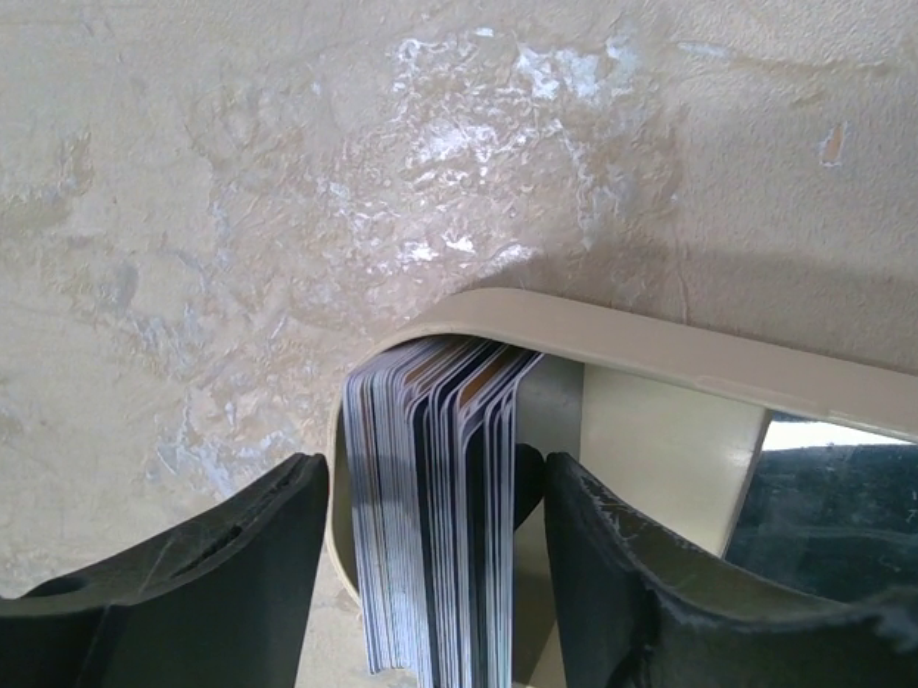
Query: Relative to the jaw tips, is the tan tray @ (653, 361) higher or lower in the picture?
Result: higher
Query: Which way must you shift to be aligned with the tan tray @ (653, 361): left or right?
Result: right
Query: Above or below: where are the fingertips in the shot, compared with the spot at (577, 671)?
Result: above
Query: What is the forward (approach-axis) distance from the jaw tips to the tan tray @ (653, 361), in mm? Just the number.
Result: 16
